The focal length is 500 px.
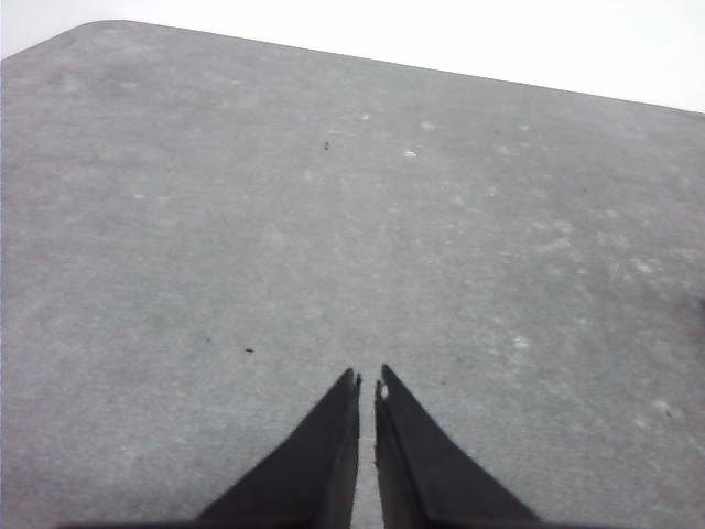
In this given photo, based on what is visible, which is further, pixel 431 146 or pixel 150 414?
pixel 431 146

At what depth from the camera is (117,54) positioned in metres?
0.57

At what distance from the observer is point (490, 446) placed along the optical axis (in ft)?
0.77

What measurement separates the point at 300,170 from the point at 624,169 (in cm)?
32.9

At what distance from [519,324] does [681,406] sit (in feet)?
0.30

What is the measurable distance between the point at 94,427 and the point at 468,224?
0.915 feet

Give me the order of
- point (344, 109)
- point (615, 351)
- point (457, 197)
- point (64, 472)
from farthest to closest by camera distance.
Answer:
1. point (344, 109)
2. point (457, 197)
3. point (615, 351)
4. point (64, 472)

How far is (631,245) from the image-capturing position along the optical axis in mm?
395

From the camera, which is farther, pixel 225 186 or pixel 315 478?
pixel 225 186

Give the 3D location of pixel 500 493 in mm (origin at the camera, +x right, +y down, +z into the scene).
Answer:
(20, 34, 75)

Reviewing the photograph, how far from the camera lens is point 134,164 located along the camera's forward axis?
0.39 m

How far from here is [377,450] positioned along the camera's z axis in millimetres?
111

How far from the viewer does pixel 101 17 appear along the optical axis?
66.7 centimetres

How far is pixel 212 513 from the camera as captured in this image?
0.229ft

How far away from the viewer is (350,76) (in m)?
0.62

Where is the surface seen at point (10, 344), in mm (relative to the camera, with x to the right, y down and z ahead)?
(-171, 39, 241)

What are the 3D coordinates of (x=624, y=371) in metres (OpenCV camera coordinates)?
(0.145, 0.061, 0.285)

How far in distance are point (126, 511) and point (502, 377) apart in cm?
18.4

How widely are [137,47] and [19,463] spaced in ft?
1.76

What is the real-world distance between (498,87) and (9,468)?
2.133 ft

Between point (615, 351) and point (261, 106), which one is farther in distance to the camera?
point (261, 106)

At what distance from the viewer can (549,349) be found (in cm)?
29.0

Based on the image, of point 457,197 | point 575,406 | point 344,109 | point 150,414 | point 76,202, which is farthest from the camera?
point 344,109
